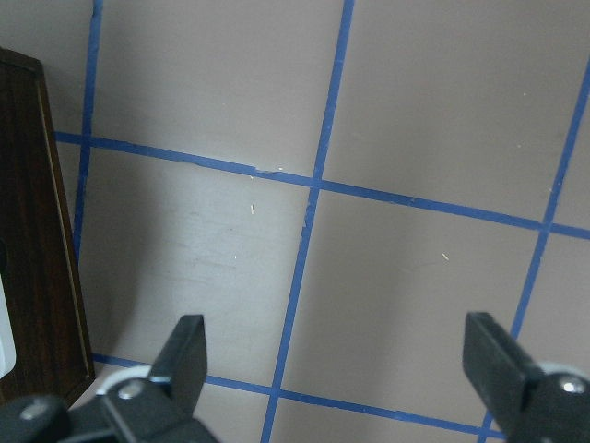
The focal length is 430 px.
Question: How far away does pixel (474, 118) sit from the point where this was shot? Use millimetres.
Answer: It's roughly 418 millimetres from the lens.

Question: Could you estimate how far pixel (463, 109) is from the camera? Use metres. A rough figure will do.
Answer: Depth: 0.42 metres.

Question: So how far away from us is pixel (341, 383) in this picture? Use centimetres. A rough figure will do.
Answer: 47 centimetres from the camera.

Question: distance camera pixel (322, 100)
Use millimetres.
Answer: It's 420 millimetres away.

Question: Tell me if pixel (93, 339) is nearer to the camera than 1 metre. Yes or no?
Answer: yes

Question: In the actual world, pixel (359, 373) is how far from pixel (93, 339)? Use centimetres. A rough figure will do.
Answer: Estimated: 29 centimetres.

